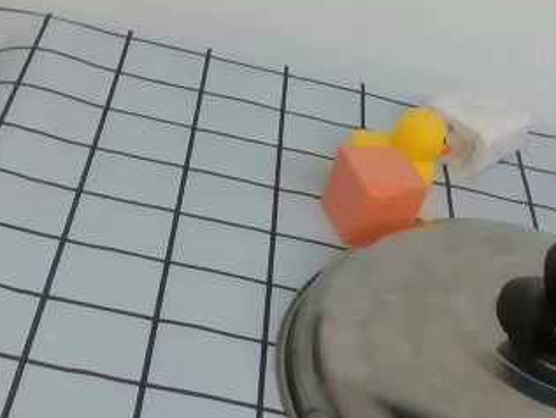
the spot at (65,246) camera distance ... 46.5 cm.
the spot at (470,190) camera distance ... 58.9 cm.
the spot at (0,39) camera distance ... 60.4 cm.
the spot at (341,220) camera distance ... 52.1 cm.
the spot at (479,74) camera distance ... 67.3 cm.
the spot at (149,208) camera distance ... 50.5 cm.
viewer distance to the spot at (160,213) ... 50.3 cm.
